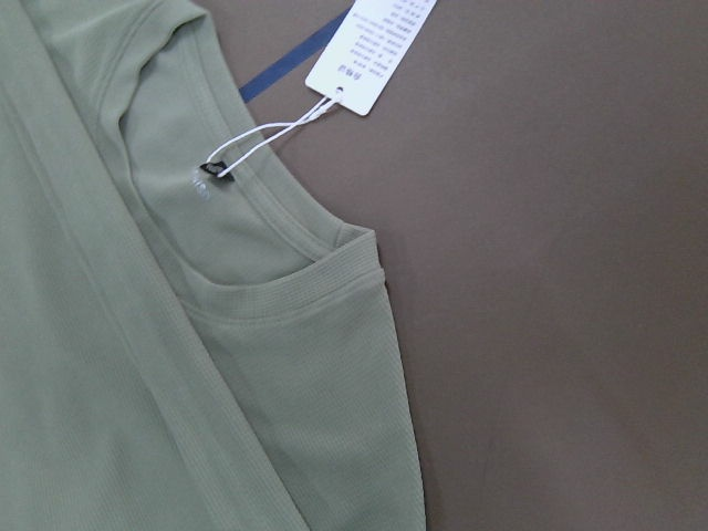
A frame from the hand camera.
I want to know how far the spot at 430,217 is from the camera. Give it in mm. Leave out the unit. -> 259
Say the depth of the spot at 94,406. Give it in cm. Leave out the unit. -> 28.2
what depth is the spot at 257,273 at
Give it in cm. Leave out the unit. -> 27.2
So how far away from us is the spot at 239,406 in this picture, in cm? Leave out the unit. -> 26.5
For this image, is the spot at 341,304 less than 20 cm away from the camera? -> no
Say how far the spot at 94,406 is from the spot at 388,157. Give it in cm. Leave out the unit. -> 21.0
